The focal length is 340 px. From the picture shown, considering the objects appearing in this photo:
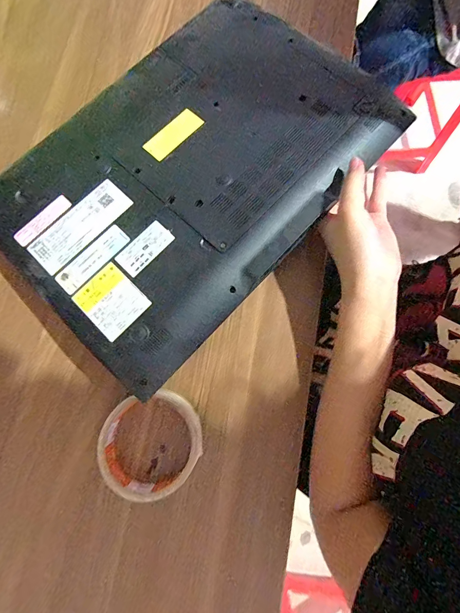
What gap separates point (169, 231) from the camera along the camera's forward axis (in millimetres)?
303

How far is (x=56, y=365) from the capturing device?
349 mm

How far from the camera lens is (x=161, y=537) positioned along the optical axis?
33.1 centimetres

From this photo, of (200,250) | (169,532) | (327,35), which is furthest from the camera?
(327,35)

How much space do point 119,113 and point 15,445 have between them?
1.129 ft

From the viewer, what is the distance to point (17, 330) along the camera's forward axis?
35.3 centimetres

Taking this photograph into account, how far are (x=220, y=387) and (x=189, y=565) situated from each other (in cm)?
15.8

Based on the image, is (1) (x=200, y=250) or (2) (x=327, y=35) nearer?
(1) (x=200, y=250)

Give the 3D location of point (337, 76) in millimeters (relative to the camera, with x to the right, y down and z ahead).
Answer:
(109, -234, 316)

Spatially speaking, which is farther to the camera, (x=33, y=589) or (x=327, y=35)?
(x=327, y=35)

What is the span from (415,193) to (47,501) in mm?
1393

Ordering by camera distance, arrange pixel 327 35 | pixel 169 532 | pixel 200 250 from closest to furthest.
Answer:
pixel 200 250, pixel 169 532, pixel 327 35

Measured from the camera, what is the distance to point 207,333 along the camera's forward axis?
0.293 m

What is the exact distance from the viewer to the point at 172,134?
0.324 metres

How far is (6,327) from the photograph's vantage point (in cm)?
35.4

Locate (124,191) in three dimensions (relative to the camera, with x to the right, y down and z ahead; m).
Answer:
(-0.099, -0.110, 0.318)

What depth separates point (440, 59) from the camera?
2.126 ft

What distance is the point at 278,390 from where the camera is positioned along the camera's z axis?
0.329 m

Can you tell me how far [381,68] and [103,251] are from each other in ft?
2.406

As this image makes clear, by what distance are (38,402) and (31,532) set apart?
4.35 inches

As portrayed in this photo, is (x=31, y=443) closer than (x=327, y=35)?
Yes

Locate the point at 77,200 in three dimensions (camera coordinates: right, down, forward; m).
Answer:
(-0.144, -0.102, 0.323)

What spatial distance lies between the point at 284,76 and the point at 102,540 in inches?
18.72
